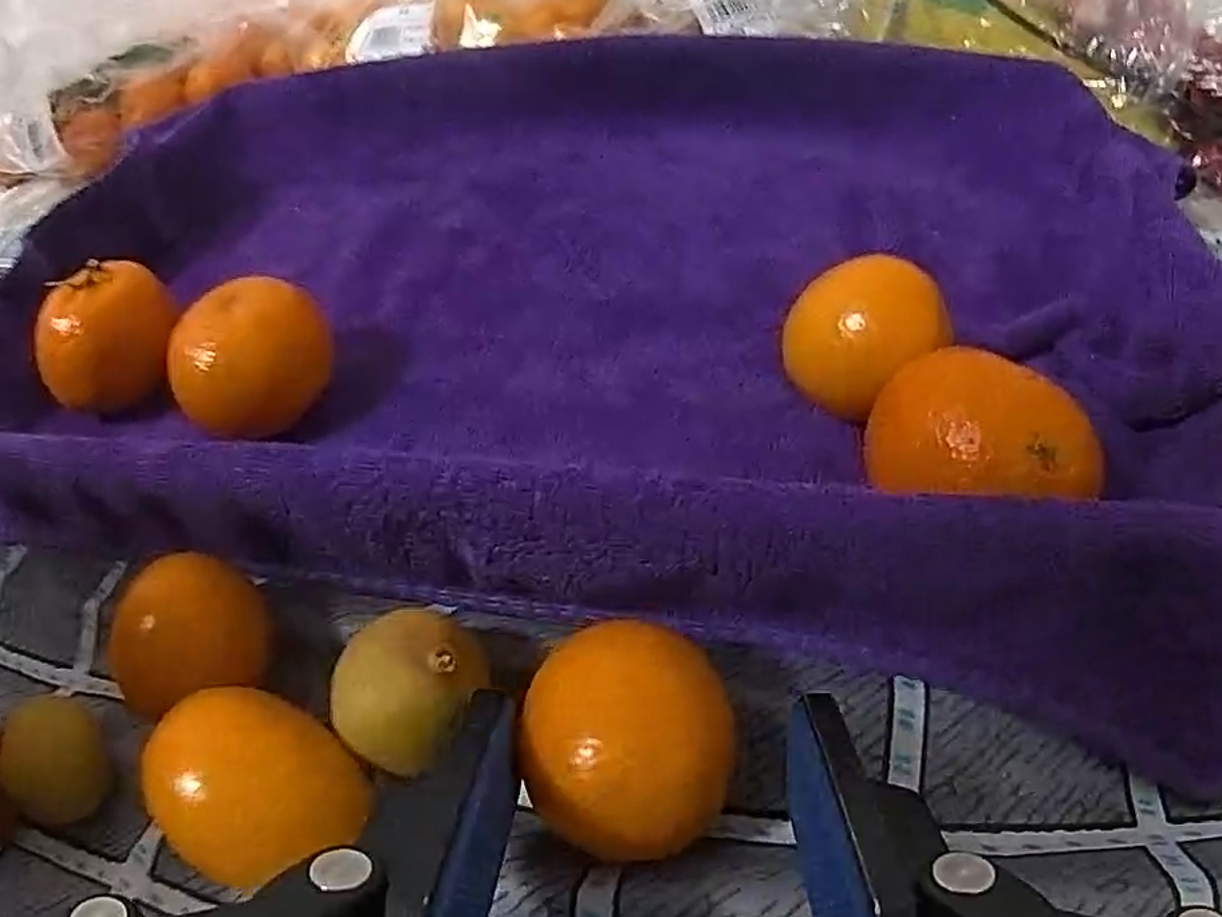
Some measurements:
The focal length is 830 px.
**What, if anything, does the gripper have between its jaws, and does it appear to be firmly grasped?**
An orange, not firmly grasped

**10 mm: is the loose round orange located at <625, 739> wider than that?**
yes

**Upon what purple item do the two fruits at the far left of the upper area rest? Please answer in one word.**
Cloth

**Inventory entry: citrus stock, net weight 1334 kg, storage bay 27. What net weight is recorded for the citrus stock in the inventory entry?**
The recorded net weight is 1334 kg.

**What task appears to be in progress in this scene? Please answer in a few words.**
Picking up and moving fruit

